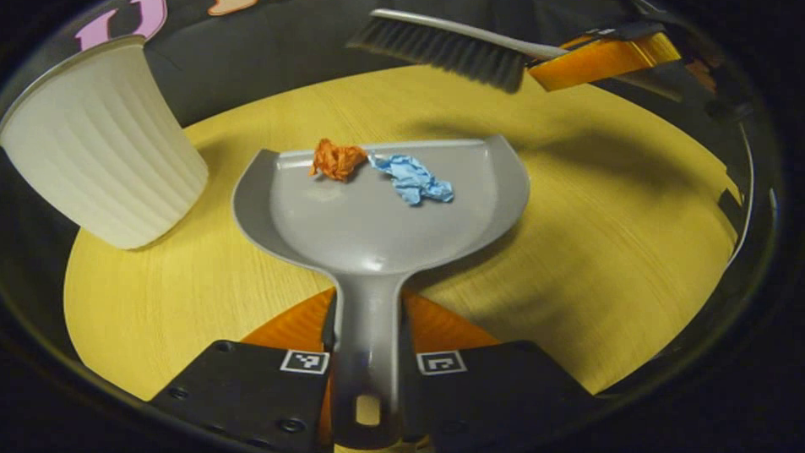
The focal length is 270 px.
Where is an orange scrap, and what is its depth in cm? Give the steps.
Pixel: (335, 158)
Edge pixels: (313, 156), (359, 166)
Size in the image = sqrt((359 - 313)^2 + (166 - 156)^2) = 47 px
True size ≈ 4.0 cm
Distance from the camera = focal length * true size / size in the image = 270 * 4.0 / 47 = 23.0 cm
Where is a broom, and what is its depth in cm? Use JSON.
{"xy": [443, 49], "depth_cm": 16.4}
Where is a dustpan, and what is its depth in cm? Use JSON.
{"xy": [376, 206], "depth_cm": 20.2}
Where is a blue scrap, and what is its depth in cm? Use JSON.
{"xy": [418, 179], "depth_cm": 20.0}
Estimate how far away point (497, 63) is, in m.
0.156
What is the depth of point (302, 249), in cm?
18.1
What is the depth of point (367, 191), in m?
0.212
